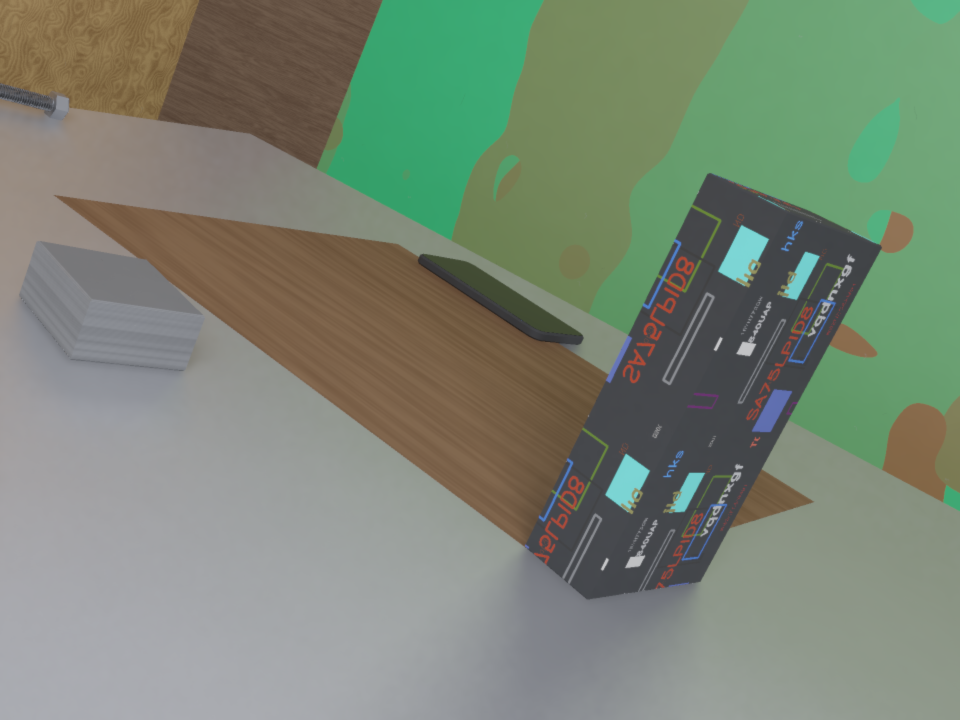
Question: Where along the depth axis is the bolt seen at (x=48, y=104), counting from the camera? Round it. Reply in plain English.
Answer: About 90 cm from the camera.

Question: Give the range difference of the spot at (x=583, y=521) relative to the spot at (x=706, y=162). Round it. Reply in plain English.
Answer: Close to -69 cm.

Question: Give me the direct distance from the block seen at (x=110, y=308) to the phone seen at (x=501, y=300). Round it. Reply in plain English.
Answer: Close to 47 cm.

